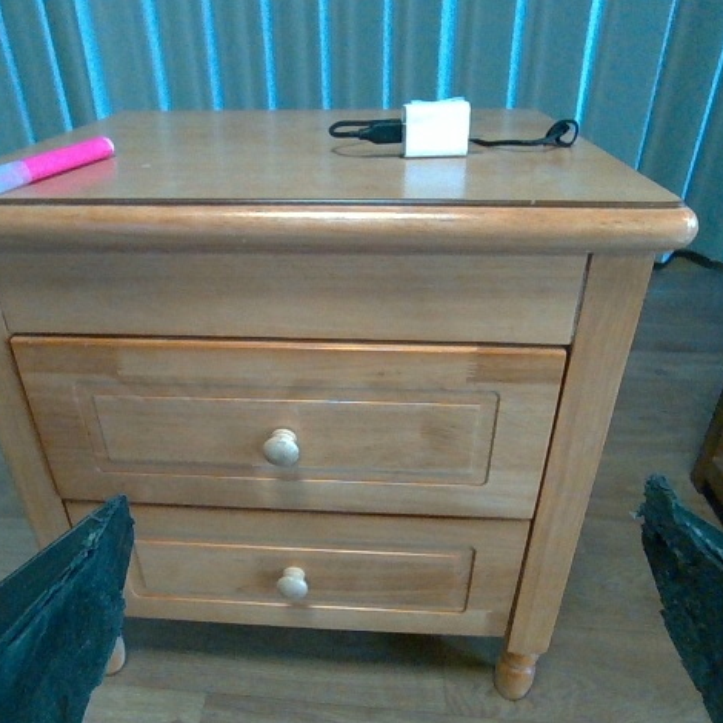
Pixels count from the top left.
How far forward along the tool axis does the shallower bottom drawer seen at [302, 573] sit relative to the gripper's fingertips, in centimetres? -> 28.9 centimetres
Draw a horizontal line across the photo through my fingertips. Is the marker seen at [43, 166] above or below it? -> above
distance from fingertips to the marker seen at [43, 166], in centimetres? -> 40.9 centimetres
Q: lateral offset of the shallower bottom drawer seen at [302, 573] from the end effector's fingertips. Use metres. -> 0.029 metres left
